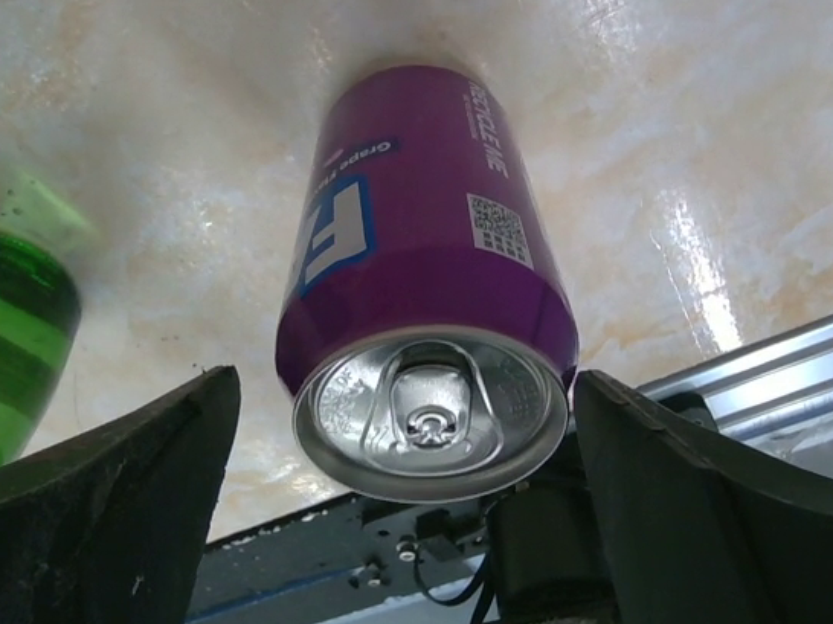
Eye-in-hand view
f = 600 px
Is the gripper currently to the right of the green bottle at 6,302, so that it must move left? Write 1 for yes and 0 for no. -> 1
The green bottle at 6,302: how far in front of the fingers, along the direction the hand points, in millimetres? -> 47 mm
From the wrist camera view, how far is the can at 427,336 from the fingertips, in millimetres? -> 45 mm
